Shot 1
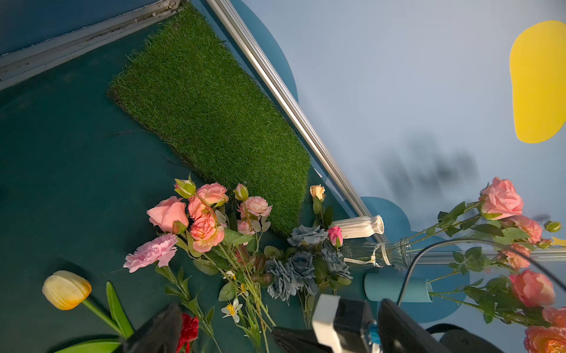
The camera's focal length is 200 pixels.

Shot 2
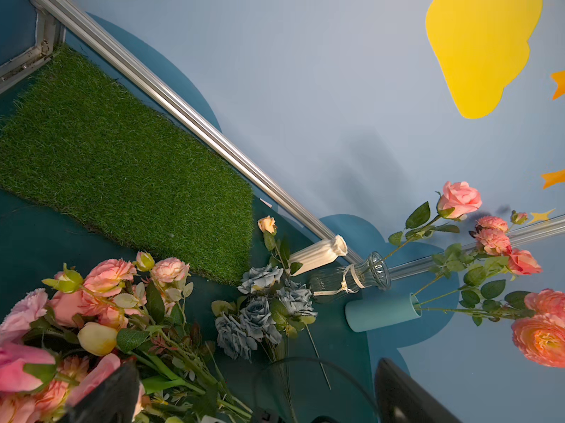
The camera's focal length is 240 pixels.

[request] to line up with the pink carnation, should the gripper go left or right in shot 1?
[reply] Left
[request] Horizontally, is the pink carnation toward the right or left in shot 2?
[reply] Left
